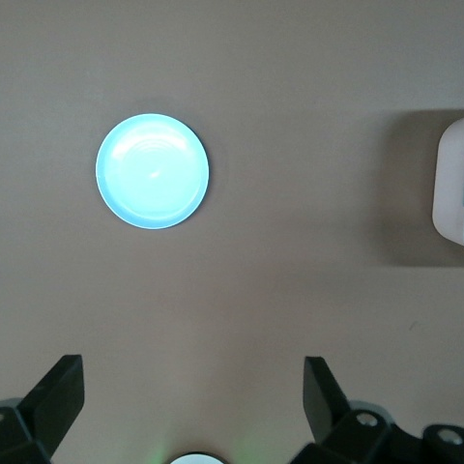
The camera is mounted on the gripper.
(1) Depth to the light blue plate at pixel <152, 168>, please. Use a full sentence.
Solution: Measured from the camera, the light blue plate at pixel <152, 168> is 62.1 centimeters away.
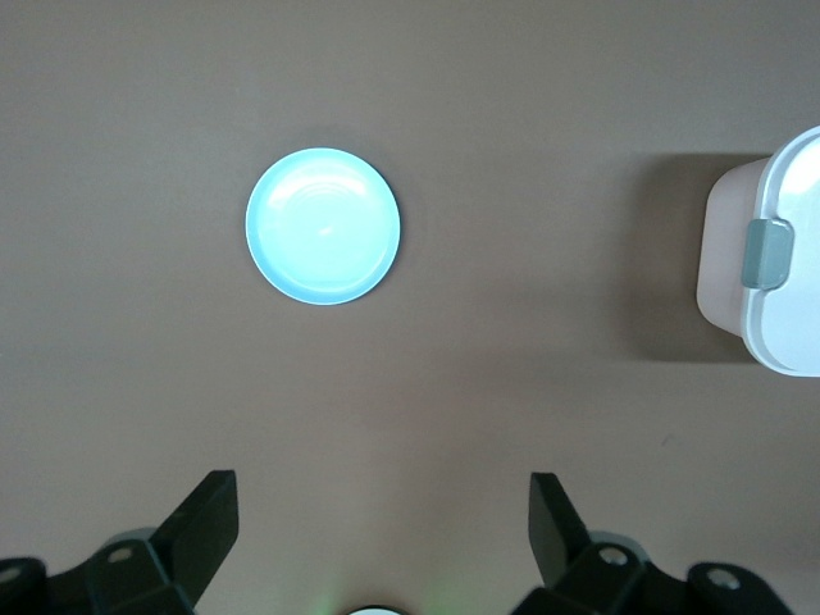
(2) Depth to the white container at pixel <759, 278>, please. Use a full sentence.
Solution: Measured from the camera, the white container at pixel <759, 278> is 46.1 centimeters away.
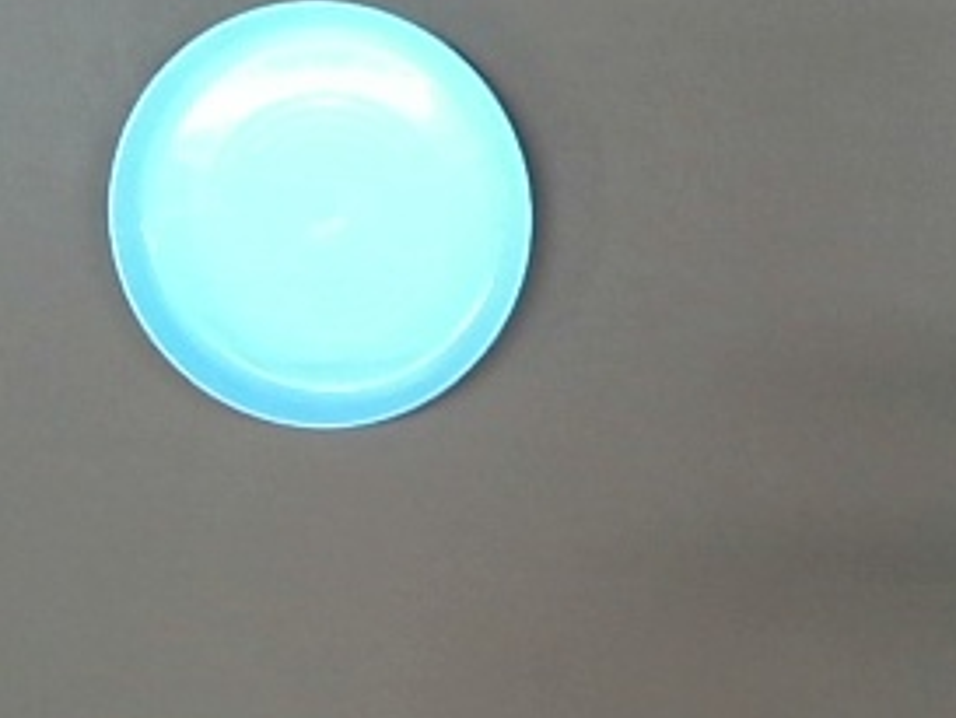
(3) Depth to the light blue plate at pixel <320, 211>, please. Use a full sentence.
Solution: Measured from the camera, the light blue plate at pixel <320, 211> is 60.4 centimeters away.
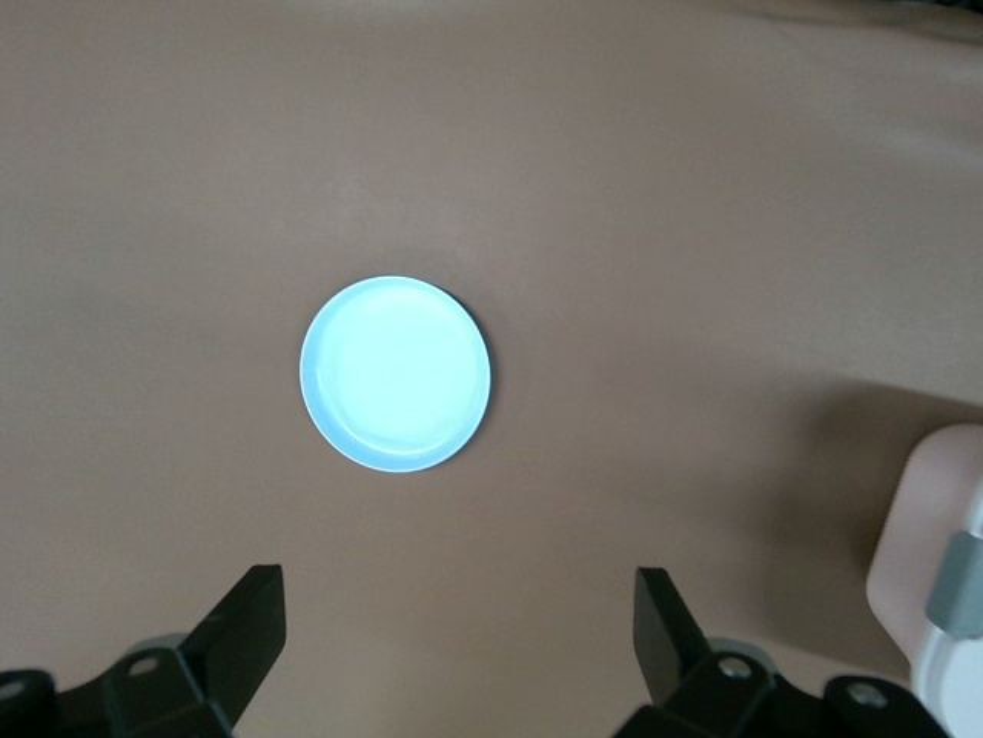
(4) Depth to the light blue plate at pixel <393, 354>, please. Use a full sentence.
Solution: Measured from the camera, the light blue plate at pixel <393, 354> is 57.1 centimeters away.
